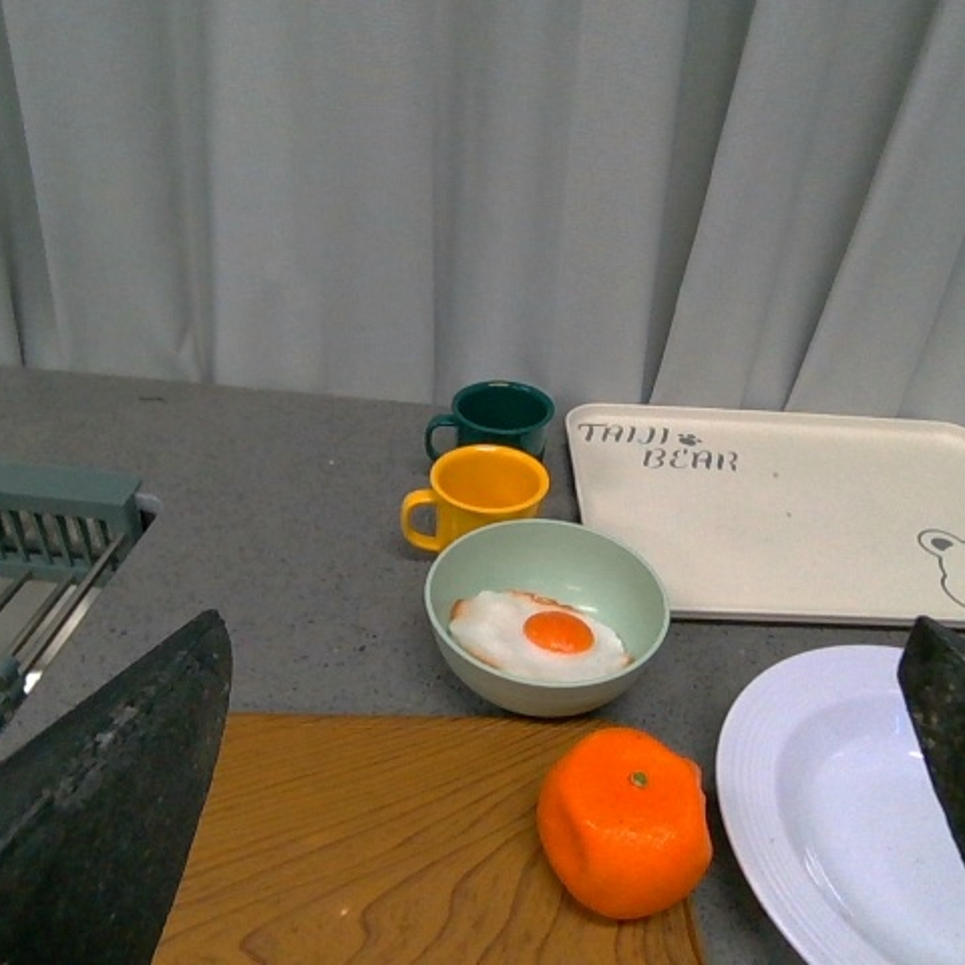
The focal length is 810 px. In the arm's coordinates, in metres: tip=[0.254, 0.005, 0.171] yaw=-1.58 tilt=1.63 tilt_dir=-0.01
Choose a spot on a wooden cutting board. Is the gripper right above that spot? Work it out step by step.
Wooden cutting board: at (387, 843)
Going straight down, the gripper lands: below the image
Error right in the image ~ -0.049 m
Error up in the image ~ 0.170 m
Image right, in the arm's axes = (cos(yaw), sin(yaw)) = (cos(-1.58), sin(-1.58)) = (-0.009, -1.000)
Image up, in the arm's axes = (-sin(yaw), cos(yaw)) = (1.000, -0.009)
Move = error right * image right + error up * image up = -0.049 * (-0.009, -1.000) + 0.170 * (1.000, -0.009) = (0.170, 0.047) m
New position = tip + move = (0.254, 0.005) + (0.170, 0.047) = (0.424, 0.052) m
Length of the move = sqrt(0.170**2 + 0.047**2) = 0.176 m
Lined up (within 0.02 m)? 0.176 >= 0.02, so no
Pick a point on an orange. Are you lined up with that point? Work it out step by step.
Orange: at (624, 821)
Going straight down, the gripper lands: below the image
Error right in the image ~ 0.050 m
Error up in the image ~ 0.143 m
Image right, in the arm's axes = (cos(yaw), sin(yaw)) = (cos(-1.58), sin(-1.58)) = (-0.009, -1.000)
Image up, in the arm's axes = (-sin(yaw), cos(yaw)) = (1.000, -0.009)
Move = error right * image right + error up * image up = 0.050 * (-0.009, -1.000) + 0.143 * (1.000, -0.009) = (0.143, -0.051) m
New position = tip + move = (0.254, 0.005) + (0.143, -0.051) = (0.397, -0.046) m
Length of the move = sqrt(0.143**2 + (-0.051)**2) = 0.152 m
Lined up (within 0.02 m)? 0.152 >= 0.02, so no
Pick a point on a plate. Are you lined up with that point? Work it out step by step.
Plate: at (839, 817)
Going straight down, the gripper lands: below the image
Error right in the image ~ 0.172 m
Error up in the image ~ 0.200 m
Image right, in the arm's axes = (cos(yaw), sin(yaw)) = (cos(-1.58), sin(-1.58)) = (-0.009, -1.000)
Image up, in the arm's axes = (-sin(yaw), cos(yaw)) = (1.000, -0.009)
Move = error right * image right + error up * image up = 0.172 * (-0.009, -1.000) + 0.200 * (1.000, -0.009) = (0.198, -0.174) m
New position = tip + move = (0.254, 0.005) + (0.198, -0.174) = (0.452, -0.169) m
Length of the move = sqrt(0.198**2 + (-0.174)**2) = 0.264 m
Lined up (within 0.02 m)? 0.264 >= 0.02, so no
